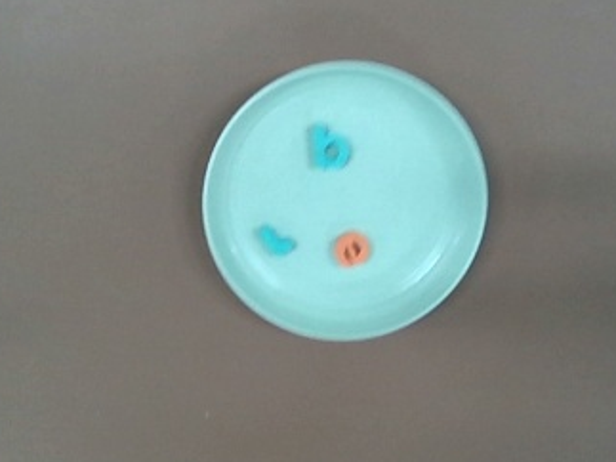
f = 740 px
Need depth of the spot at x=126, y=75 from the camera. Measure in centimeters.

52 centimeters

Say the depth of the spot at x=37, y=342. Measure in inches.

23 inches

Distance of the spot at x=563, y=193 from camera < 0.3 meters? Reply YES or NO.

NO

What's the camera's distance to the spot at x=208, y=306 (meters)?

0.56 meters

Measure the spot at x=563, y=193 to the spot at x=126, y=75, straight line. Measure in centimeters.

32 centimeters

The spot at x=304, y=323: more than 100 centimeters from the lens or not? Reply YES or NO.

NO

